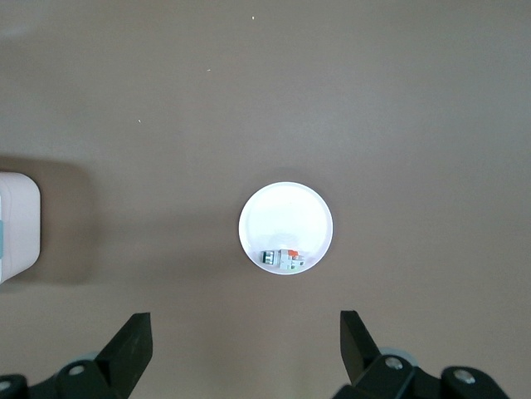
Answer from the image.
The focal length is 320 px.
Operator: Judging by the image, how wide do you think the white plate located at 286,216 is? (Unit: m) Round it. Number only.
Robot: 0.18
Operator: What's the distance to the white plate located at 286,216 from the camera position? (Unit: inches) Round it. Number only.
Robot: 25
